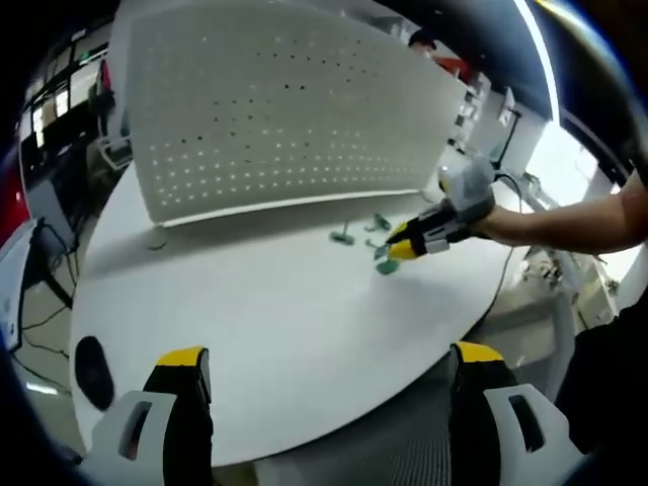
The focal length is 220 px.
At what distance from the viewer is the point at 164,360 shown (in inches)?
2.72

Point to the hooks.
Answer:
(342, 238)

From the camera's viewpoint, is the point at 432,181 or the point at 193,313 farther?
the point at 432,181

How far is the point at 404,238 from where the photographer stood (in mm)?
327

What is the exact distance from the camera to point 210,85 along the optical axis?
19.8 cm

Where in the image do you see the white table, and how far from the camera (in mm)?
[253, 324], 244 mm

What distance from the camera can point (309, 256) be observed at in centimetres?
34.1

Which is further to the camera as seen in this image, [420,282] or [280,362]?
[420,282]

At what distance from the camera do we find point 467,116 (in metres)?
2.991

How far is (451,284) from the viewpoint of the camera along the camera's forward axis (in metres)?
0.360

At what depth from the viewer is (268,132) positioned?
0.980 feet

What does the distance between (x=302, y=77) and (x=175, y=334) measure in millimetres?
400

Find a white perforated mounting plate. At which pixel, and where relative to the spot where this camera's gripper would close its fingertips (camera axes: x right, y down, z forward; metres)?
(284, 111), offset (-0.065, -0.263, 0.159)

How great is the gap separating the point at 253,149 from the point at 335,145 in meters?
0.153

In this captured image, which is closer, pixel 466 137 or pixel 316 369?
pixel 316 369

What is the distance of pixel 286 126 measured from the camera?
30.4 cm

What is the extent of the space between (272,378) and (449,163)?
4.282 ft

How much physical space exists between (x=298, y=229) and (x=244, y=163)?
150 mm

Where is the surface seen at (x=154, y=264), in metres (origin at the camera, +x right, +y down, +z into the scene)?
(-0.274, 0.027, 0.260)

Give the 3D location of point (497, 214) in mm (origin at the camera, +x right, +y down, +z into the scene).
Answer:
(231, -46, 223)
